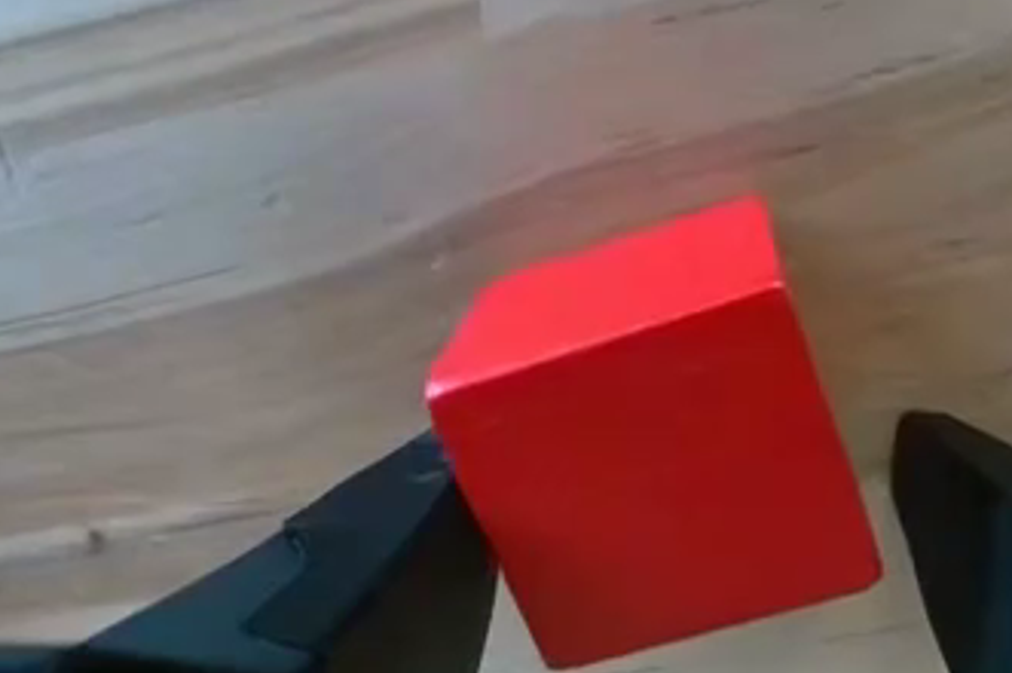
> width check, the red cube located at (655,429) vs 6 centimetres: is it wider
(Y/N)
N.
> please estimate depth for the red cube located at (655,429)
I'd say 8.1 centimetres.
